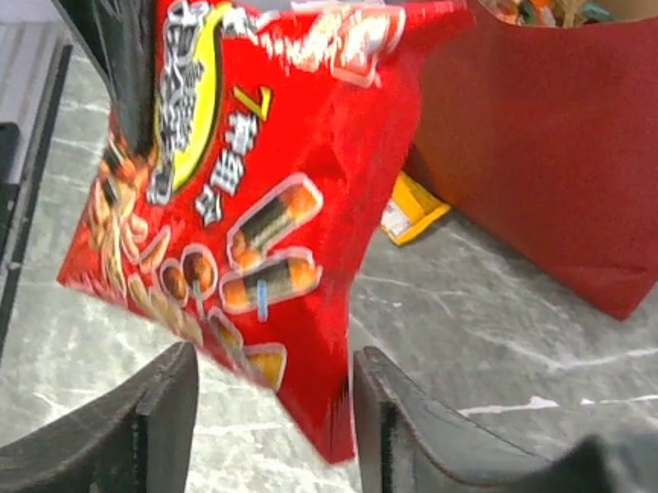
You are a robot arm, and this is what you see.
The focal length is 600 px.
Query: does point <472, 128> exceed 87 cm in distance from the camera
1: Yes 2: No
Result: 2: No
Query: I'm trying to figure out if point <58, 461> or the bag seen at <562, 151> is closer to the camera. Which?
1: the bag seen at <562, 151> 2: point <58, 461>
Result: 2: point <58, 461>
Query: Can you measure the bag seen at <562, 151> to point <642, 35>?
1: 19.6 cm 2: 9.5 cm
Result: 2: 9.5 cm
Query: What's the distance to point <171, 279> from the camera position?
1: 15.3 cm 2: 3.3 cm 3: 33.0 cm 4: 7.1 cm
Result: 1: 15.3 cm
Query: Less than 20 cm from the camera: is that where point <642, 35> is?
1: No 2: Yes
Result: 1: No
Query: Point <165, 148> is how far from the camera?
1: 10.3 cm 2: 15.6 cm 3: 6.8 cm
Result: 2: 15.6 cm
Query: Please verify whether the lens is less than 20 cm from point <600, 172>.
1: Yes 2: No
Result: 2: No
